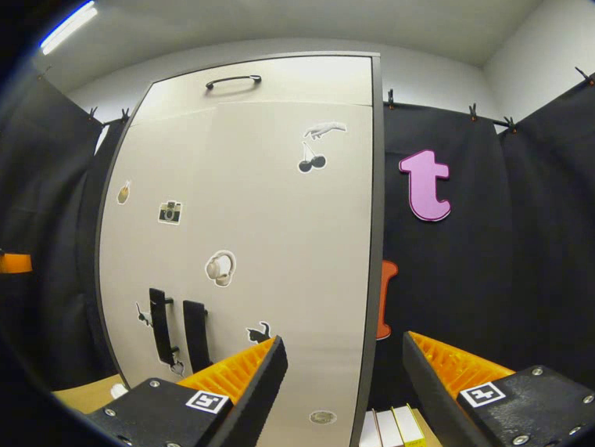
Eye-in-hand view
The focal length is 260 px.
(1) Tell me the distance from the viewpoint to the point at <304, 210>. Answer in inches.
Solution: 13.4 in
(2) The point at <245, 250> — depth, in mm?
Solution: 328 mm
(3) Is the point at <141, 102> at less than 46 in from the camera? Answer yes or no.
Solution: yes
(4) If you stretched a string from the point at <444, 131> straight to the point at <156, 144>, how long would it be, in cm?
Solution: 101.9 cm
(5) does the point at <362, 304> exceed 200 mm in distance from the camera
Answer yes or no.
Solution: yes
